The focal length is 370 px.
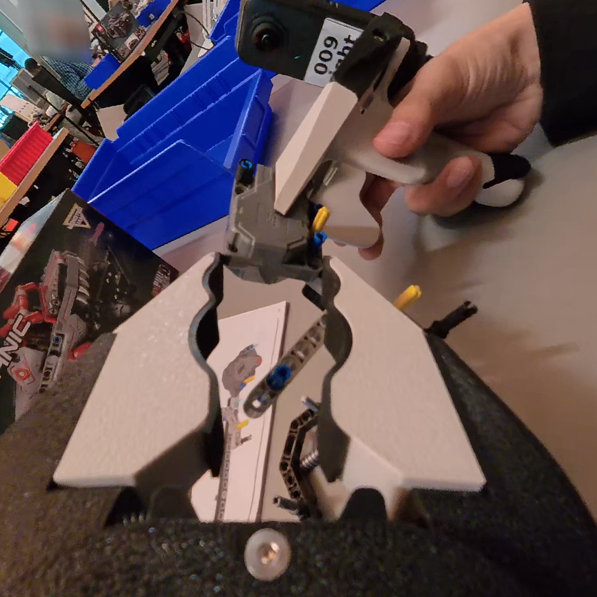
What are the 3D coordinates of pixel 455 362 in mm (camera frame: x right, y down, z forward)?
(36, 15, 90)

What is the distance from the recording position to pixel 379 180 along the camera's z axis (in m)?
0.235

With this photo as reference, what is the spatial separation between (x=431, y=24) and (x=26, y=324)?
481 mm

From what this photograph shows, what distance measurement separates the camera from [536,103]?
216mm

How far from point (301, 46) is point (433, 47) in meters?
0.205

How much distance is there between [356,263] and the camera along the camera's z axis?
0.278 meters

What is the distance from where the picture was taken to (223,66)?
0.483 meters

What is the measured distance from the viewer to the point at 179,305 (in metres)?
0.103

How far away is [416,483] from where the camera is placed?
65mm

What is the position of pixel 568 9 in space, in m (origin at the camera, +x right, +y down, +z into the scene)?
(0.133, -0.145, 0.198)

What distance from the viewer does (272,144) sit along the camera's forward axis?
1.530 ft

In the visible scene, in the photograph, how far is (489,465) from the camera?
0.068 m

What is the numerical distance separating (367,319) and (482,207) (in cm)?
18.4

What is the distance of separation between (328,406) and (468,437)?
0.026 m

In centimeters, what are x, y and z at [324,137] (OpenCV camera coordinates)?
(1.0, -6.6, 15.4)

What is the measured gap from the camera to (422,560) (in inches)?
2.00
